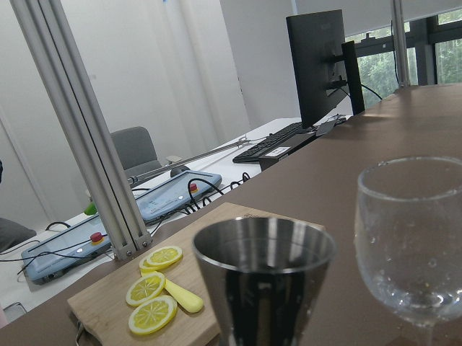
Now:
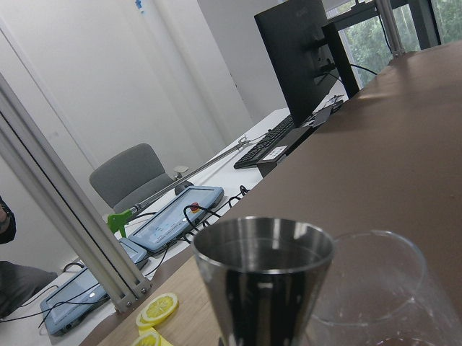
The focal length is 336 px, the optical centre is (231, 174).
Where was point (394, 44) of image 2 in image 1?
[402, 76]
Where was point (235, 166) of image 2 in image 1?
[234, 160]
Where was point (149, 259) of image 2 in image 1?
hidden
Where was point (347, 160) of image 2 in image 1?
[351, 162]
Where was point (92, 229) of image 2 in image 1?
[110, 173]
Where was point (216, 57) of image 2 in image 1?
[228, 58]
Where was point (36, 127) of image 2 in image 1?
[81, 64]
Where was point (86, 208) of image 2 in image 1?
[109, 152]
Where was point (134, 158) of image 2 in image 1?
[129, 139]
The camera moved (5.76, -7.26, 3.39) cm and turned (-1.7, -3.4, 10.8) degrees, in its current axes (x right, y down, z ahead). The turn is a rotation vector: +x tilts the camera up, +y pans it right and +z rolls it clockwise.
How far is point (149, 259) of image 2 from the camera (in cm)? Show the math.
In image 1: hidden, so can't triangulate
Depth ~ 94.8 cm
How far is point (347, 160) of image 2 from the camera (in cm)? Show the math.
In image 1: (351, 162)
Lens distortion: small
With the camera's turn undone = (351, 162) rotated by (1.7, 3.4, -10.8) degrees = (369, 127)
Shift in y = 127 - 160 = -33 px
Pixels from centre = 127 - 174 = -47 px
Depth = (focal length * move down - pixels from centre * move ahead) / shift = (336 * (-7.26) - (-47) * 3.39) / (-33) = (-2439.36 - (-159.33)) / (-33) = -2280.03 / (-33) = 69.1 cm
